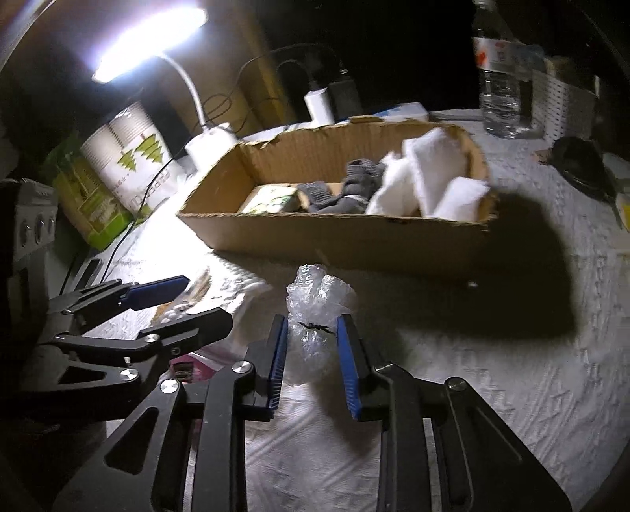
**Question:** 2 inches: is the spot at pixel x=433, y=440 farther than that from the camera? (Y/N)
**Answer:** Y.

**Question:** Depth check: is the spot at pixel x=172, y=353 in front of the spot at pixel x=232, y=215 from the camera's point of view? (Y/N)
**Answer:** Y.

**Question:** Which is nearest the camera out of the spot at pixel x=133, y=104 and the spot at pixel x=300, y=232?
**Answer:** The spot at pixel x=300, y=232.

